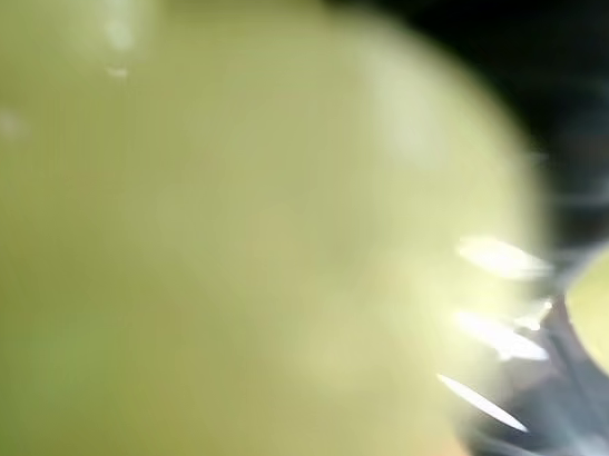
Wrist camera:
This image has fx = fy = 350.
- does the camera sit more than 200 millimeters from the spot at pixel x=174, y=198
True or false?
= False
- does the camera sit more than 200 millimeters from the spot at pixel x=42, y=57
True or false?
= False
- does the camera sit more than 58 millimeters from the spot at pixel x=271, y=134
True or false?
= True
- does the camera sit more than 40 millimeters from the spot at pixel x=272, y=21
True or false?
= True
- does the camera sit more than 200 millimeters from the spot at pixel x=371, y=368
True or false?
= False
